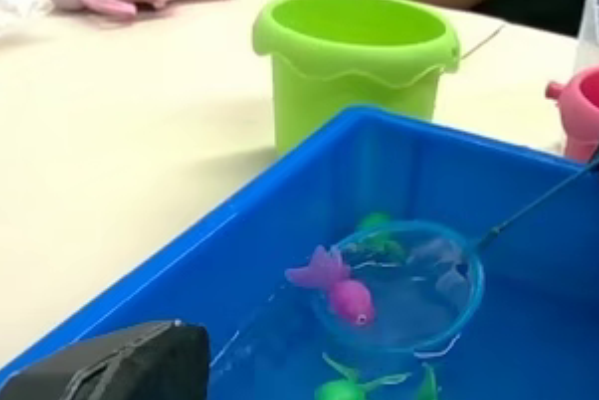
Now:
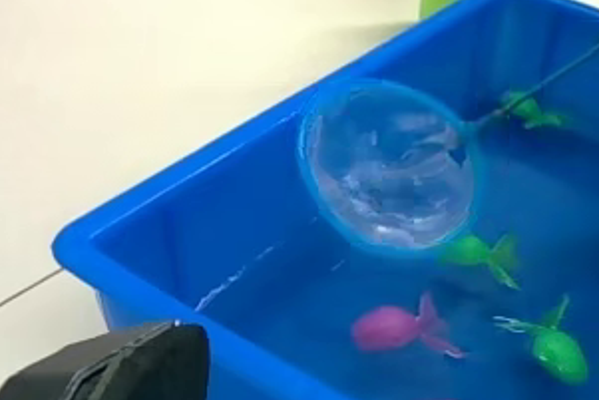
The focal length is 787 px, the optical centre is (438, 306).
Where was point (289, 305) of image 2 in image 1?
out of view
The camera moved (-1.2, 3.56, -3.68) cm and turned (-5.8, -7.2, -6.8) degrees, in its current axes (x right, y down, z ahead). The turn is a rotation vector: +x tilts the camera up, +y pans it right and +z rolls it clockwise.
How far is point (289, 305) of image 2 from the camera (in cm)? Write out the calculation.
In image 1: out of view, so can't triangulate
Depth ≈ 30.2 cm
